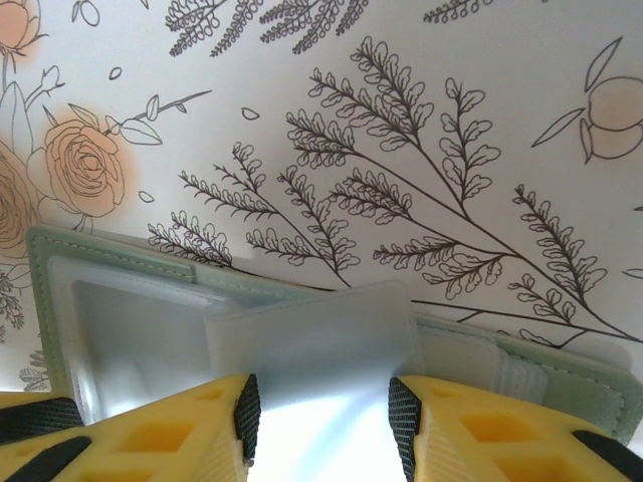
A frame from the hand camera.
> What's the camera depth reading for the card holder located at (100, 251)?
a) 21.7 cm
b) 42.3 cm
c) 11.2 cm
c) 11.2 cm
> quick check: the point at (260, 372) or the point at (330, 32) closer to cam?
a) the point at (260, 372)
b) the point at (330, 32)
b) the point at (330, 32)
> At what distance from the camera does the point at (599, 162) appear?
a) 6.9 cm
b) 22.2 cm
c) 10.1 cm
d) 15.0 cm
a) 6.9 cm
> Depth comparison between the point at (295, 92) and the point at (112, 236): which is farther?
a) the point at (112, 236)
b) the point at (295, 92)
a) the point at (112, 236)
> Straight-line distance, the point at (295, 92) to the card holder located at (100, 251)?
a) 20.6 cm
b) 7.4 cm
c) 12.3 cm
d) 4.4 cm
b) 7.4 cm
